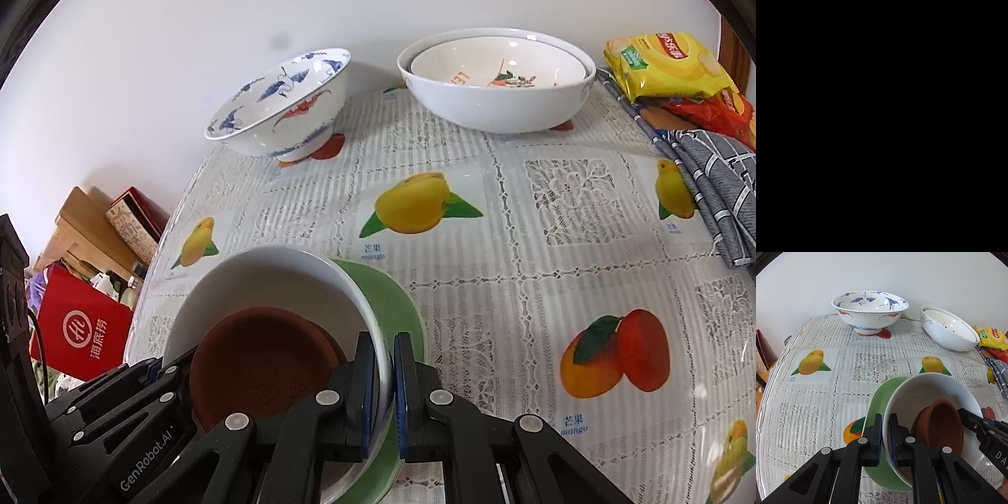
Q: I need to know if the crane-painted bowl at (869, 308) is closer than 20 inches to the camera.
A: yep
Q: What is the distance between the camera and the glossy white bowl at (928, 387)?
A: 5.1 inches
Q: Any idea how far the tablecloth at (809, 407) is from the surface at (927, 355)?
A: 10.0 inches
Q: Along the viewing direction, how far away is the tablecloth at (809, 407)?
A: 6.1 inches
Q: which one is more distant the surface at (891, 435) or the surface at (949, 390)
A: the surface at (949, 390)
